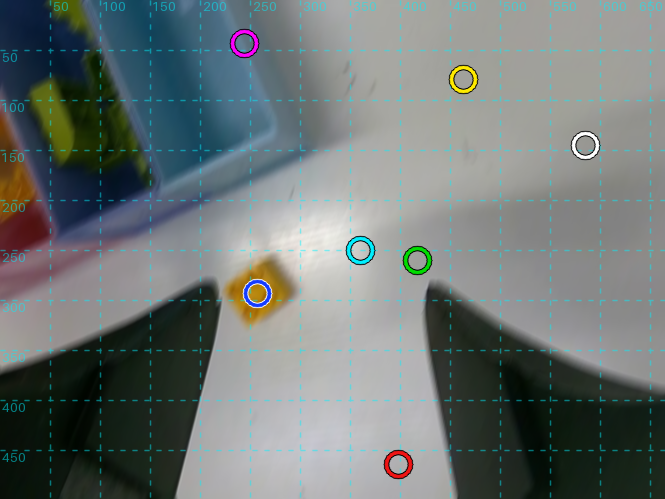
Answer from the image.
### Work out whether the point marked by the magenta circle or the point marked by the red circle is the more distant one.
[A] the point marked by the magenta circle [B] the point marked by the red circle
B

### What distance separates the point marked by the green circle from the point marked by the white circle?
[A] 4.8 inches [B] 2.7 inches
A

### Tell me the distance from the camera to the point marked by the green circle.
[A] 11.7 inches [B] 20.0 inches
A

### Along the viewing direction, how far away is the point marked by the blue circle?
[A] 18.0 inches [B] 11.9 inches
B

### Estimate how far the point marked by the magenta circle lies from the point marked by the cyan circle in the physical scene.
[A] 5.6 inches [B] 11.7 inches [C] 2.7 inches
A

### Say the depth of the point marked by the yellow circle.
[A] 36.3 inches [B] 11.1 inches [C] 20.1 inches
B

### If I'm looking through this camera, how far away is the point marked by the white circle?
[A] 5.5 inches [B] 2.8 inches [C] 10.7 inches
C

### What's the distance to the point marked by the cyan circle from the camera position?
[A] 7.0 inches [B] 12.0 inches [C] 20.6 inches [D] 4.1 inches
B

